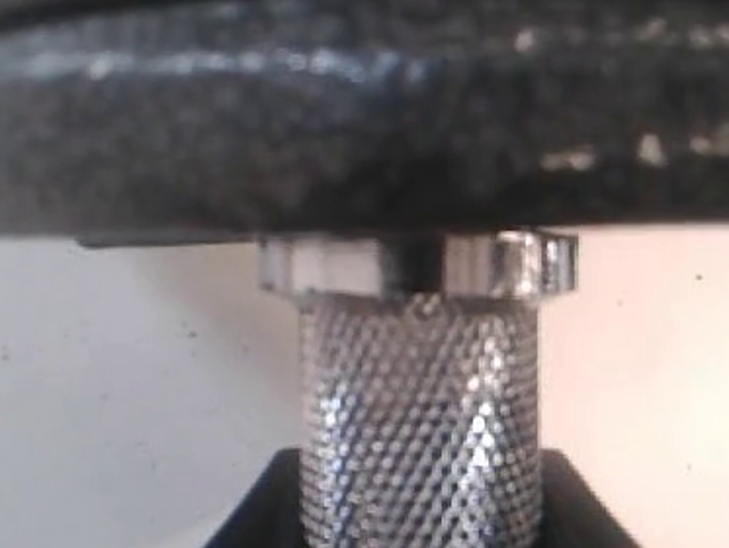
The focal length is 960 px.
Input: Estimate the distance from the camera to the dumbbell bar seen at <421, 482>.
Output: Around 84 millimeters
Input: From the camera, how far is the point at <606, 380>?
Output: Around 168 millimeters
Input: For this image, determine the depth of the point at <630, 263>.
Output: Around 170 millimeters
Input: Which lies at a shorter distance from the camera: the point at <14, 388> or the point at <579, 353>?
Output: The point at <14, 388>
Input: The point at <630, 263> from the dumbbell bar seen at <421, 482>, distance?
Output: Around 98 millimeters
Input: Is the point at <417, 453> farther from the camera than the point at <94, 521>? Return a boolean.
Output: False
